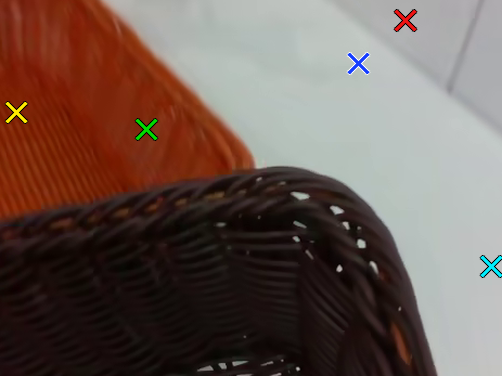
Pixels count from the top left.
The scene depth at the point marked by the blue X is sixty centimetres.
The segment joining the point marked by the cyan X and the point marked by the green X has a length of twenty-four centimetres.
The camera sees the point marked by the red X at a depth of sixty centimetres.
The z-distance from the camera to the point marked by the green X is forty-three centimetres.
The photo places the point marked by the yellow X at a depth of forty-eight centimetres.
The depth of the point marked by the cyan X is forty-three centimetres.
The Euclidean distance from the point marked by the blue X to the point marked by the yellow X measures thirty centimetres.
